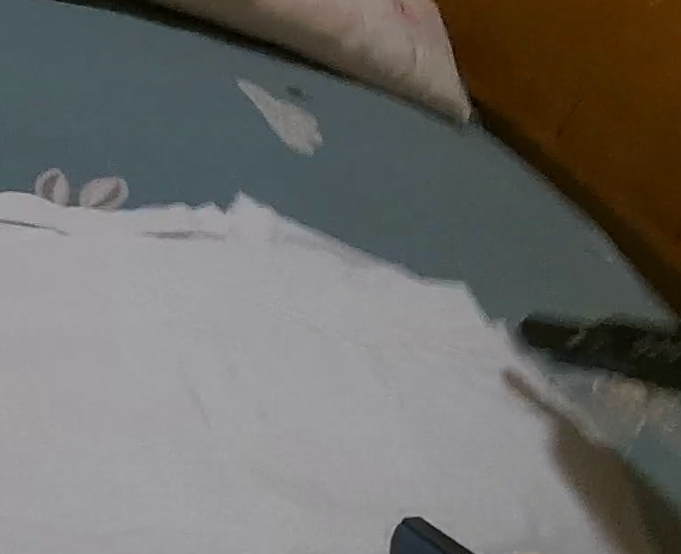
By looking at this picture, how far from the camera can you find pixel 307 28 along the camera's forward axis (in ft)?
2.56

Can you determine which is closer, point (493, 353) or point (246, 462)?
point (246, 462)

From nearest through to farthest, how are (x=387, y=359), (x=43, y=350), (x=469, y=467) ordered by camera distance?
1. (x=43, y=350)
2. (x=469, y=467)
3. (x=387, y=359)

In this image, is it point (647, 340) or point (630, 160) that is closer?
point (647, 340)

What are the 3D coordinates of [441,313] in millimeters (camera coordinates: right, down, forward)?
(59, 20, 387)

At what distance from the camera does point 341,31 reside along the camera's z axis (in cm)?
80.7

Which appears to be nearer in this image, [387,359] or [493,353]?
[387,359]

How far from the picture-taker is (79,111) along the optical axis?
0.40m

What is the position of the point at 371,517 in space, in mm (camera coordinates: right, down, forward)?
(13, 82, 222)

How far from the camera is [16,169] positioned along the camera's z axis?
30.5 centimetres

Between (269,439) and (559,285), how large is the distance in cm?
44.4

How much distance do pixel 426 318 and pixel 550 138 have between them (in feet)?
2.33

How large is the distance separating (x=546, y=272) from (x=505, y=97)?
21.08 inches

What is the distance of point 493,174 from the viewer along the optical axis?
0.83m

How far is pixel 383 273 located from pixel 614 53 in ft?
2.46

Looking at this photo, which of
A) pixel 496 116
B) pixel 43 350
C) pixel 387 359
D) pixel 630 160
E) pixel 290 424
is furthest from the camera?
pixel 496 116

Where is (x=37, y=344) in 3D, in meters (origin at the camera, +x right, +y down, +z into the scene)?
(-0.104, 0.022, 0.212)

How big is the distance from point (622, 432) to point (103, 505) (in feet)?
1.20

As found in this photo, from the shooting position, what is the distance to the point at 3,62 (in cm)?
41.6

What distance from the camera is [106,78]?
470 millimetres

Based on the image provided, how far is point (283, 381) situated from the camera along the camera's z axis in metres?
0.26

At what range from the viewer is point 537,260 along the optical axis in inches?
24.69

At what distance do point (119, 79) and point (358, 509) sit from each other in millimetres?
390
